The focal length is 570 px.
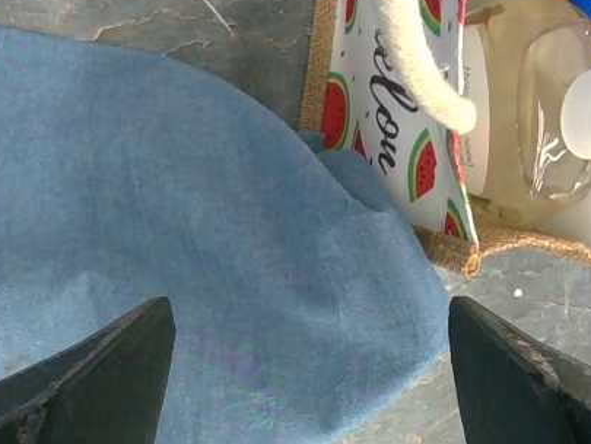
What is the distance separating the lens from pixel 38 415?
79 millimetres

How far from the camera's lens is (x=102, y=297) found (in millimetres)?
229

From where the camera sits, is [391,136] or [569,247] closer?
[569,247]

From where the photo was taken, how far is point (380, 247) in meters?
0.211

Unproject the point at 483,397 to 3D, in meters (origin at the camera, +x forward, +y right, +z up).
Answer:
(0.114, 0.039, -0.036)

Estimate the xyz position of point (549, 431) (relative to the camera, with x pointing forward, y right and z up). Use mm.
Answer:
(82, 38, -31)

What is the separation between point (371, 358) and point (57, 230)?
14.5cm

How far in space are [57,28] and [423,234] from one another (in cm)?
19.7

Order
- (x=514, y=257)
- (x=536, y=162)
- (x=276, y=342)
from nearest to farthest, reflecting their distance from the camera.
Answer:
(x=536, y=162) → (x=276, y=342) → (x=514, y=257)

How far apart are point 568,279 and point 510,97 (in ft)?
0.941

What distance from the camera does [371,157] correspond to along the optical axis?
27.7 cm

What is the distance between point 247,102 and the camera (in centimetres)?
27.1

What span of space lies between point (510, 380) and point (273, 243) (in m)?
0.150

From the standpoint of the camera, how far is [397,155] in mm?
255

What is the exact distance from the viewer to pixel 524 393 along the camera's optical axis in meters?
0.092

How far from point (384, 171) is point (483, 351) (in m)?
0.159

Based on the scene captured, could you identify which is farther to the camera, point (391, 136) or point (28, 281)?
point (391, 136)

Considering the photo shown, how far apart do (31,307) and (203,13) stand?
0.557ft

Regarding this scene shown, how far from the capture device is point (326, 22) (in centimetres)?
32.2

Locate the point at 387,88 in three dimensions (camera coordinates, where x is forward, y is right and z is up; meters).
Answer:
(0.257, 0.042, 0.060)

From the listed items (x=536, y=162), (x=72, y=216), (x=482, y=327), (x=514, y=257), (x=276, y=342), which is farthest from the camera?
(x=514, y=257)

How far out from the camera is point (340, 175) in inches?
9.87

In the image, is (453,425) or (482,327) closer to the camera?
(482,327)
